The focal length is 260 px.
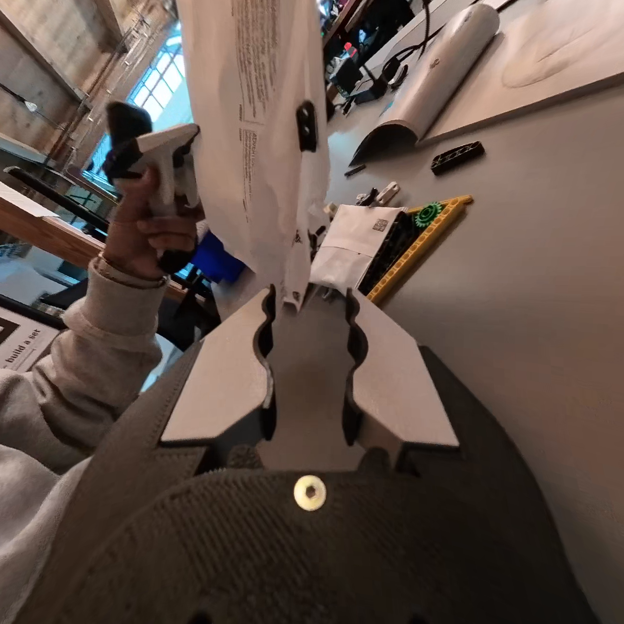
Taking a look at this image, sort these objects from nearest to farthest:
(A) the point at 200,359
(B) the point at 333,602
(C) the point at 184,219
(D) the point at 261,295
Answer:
(B) the point at 333,602 < (A) the point at 200,359 < (D) the point at 261,295 < (C) the point at 184,219

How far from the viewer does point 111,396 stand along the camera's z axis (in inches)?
14.14

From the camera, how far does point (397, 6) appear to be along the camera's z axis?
1809 mm

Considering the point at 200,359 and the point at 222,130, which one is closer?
the point at 200,359

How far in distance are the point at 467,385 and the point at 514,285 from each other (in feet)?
0.186

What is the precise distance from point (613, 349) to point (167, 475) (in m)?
0.148

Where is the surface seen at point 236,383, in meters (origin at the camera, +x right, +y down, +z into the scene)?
(-0.022, 0.021, 0.077)

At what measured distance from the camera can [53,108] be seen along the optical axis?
425.1 cm

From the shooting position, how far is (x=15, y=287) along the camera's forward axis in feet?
12.149

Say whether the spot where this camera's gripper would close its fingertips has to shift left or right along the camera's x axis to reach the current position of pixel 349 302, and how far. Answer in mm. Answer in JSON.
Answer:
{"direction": "right", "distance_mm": 18}

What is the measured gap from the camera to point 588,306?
10.7 centimetres

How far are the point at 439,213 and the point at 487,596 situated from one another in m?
0.204

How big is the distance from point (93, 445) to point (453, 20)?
658 millimetres

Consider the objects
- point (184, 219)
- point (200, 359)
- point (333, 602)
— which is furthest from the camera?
point (184, 219)

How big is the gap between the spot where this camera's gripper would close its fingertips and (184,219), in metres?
0.215

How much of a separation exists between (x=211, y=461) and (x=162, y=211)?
0.292 m

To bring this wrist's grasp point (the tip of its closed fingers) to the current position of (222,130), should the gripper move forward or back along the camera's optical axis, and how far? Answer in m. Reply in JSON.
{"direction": "forward", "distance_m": 0.037}

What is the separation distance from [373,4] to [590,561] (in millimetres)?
2645

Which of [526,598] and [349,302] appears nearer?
[526,598]

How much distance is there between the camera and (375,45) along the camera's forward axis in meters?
2.341

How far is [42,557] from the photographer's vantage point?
189mm

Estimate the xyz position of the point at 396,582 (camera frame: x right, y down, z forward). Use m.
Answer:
(0.013, 0.041, 0.040)

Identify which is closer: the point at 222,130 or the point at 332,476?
the point at 332,476

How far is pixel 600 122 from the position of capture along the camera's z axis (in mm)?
141

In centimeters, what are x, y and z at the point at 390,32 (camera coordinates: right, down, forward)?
(60.8, -216.5, 202.6)

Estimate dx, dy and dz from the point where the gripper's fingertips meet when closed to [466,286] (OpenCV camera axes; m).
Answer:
(0.090, 0.000, 0.000)

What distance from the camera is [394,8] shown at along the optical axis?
181.8 cm
